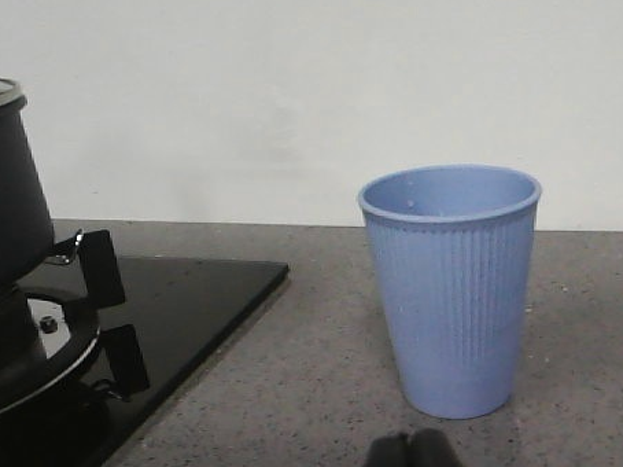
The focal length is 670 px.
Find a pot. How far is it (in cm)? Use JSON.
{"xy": [10, 219], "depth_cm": 33.4}
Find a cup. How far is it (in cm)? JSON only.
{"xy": [449, 228], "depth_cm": 26.0}
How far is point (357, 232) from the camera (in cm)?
56.6
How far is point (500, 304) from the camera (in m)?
0.285
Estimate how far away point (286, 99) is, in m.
0.545
